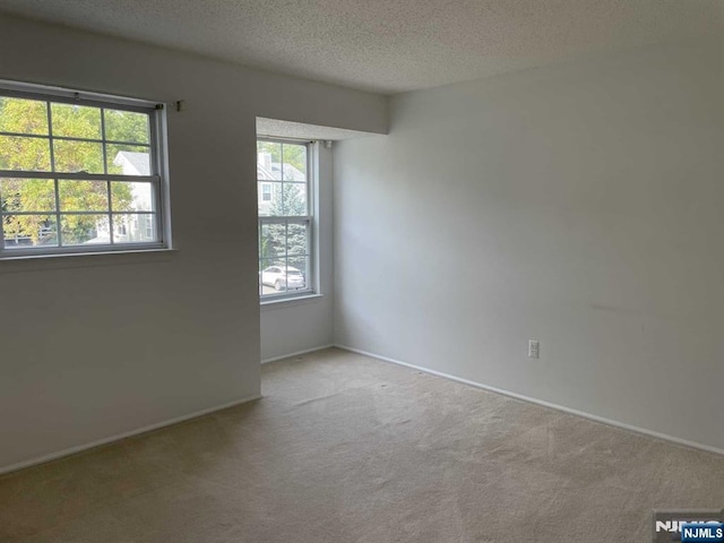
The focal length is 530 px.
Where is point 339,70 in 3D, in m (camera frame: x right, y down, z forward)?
(-0.16, -1.43, 3.81)

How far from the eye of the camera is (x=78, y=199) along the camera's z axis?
10.2 feet

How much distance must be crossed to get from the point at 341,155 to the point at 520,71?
1.93 meters

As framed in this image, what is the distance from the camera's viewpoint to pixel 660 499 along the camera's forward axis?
2566 mm

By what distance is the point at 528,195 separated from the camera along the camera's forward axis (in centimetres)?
378

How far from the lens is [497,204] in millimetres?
3963

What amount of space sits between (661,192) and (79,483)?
11.8 feet

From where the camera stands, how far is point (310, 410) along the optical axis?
370 cm

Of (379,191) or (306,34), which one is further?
(379,191)

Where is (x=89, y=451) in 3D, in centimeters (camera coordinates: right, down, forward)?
(-158, 105, 310)

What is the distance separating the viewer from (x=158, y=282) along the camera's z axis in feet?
11.1

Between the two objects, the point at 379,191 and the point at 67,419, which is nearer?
the point at 67,419

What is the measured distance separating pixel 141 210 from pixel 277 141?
1791 millimetres

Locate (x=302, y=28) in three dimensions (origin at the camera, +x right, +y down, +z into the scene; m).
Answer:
(-0.32, -1.33, 2.92)

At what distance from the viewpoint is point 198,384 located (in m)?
3.64

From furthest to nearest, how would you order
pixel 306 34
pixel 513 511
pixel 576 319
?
pixel 576 319 > pixel 306 34 > pixel 513 511

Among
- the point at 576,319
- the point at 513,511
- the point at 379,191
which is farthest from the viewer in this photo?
the point at 379,191

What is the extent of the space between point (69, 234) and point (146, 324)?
69cm

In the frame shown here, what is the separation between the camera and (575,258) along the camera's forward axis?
11.7ft

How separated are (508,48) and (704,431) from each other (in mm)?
2536

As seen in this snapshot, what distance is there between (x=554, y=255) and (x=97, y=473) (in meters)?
3.10

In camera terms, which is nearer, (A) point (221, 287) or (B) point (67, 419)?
(B) point (67, 419)

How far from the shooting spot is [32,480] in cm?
277
